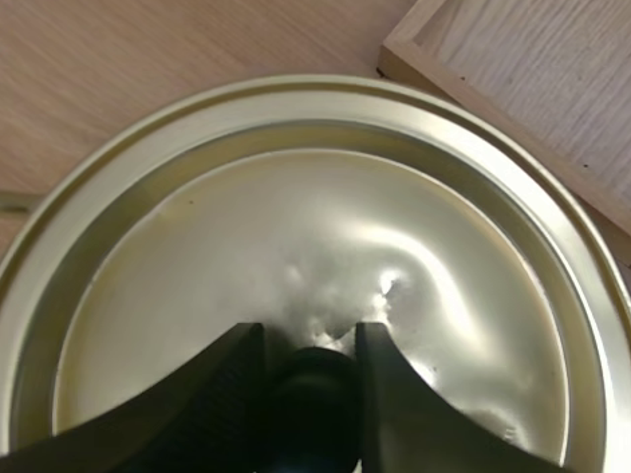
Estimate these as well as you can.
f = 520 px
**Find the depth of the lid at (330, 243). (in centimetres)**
14.3

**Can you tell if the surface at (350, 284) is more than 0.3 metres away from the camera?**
no

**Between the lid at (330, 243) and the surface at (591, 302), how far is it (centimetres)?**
7.0

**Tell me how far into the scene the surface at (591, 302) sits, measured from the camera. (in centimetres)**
12.9

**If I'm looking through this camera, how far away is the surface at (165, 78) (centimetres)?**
21.6

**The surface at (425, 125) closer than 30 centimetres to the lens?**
yes

